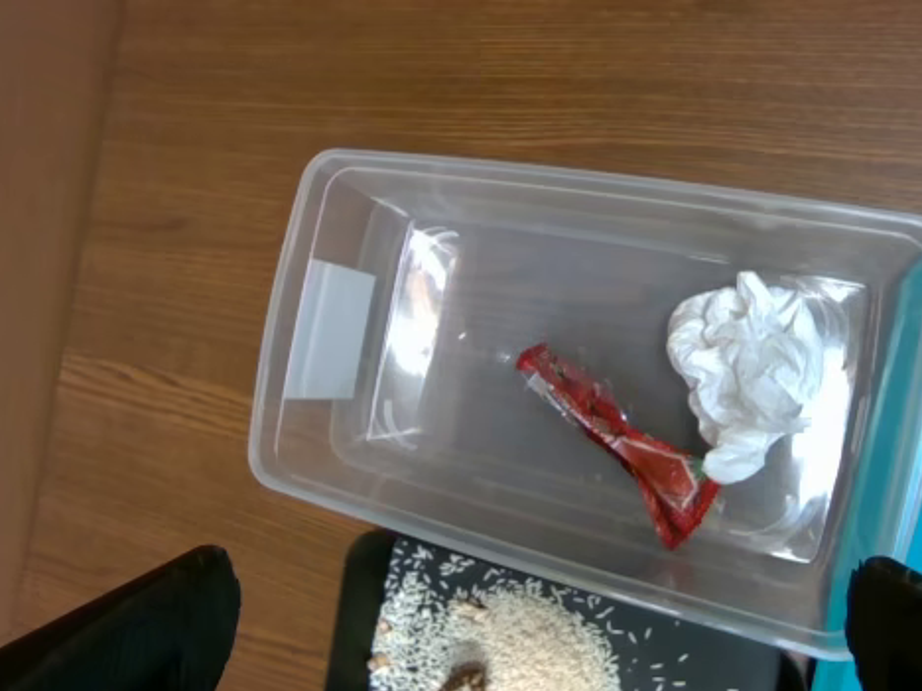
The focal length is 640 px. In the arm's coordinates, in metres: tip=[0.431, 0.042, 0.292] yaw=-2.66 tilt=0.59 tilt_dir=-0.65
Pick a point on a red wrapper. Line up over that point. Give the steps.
Red wrapper: pixel (676, 491)
Where the gripper would land: (677, 452)
Gap right in the picture ~ 0.000 m
Gap up in the picture ~ -0.021 m
Picture right, in the arm's axes = (cos(yaw), sin(yaw)) = (cos(-2.66), sin(-2.66)) = (-0.886, -0.463)
Picture up, in the arm's axes = (-sin(yaw), cos(yaw)) = (0.463, -0.886)
Move = gap right * picture right + gap up * picture up = 0.000 * (-0.886, -0.463) + (-0.021) * (0.463, -0.886) = (-0.010, 0.019) m
New position = tip + move = (0.431, 0.042) + (-0.010, 0.019) = (0.421, 0.061) m
Distance to move = sqrt((-0.010)**2 + 0.019**2) = 0.021 m
Lined up already (within 0.02 m)? 0.021 >= 0.02, so no
